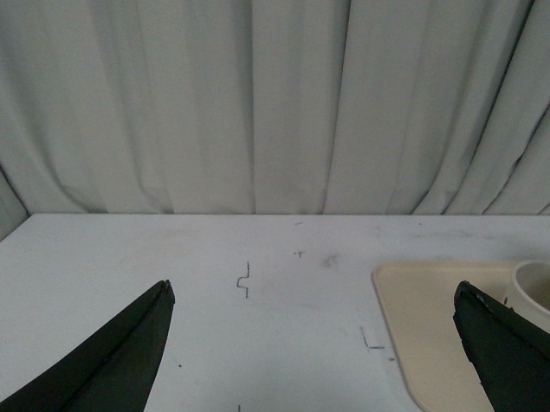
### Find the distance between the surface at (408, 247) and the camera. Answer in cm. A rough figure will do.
Roughly 53 centimeters from the viewpoint.

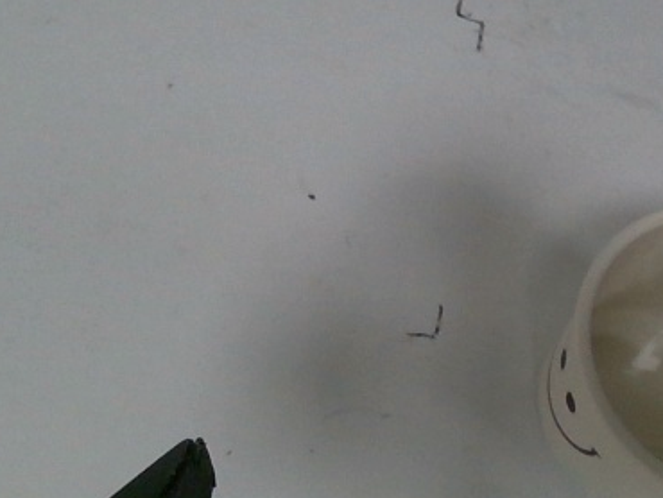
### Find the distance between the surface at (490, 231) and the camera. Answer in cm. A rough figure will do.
Roughly 31 centimeters from the viewpoint.

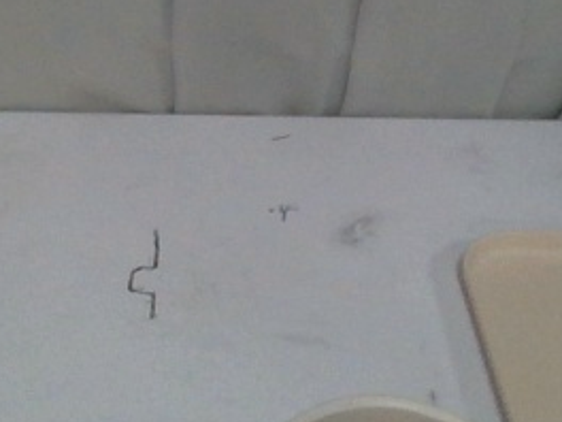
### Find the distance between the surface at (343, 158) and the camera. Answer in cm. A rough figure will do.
Roughly 57 centimeters from the viewpoint.

